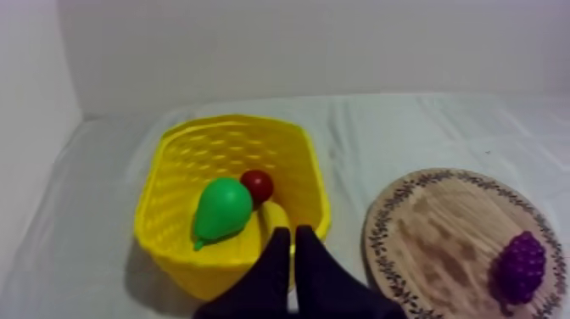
(1) Are the camera and the point at (x=18, y=253) separated by more than 0.7 m?
Solution: No
(2) Please tell me whether the point at (x=158, y=181) or the point at (x=211, y=170) is farther from the camera.
Solution: The point at (x=211, y=170)
(3) More than 0.21 m between the camera and the point at (x=555, y=201)?
Solution: Yes
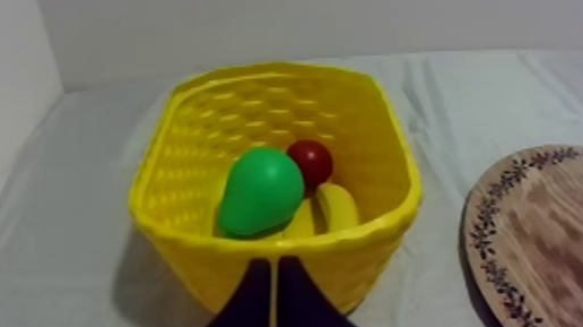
(4) Are the camera and the point at (x=14, y=112) separated by more than 0.3 m?
Solution: Yes
(5) Please tell me whether the point at (x=427, y=289) or the point at (x=374, y=255) is farther from the camera.
Solution: The point at (x=427, y=289)
(6) More than 0.4 m between the camera and the point at (x=507, y=48)?
Solution: Yes
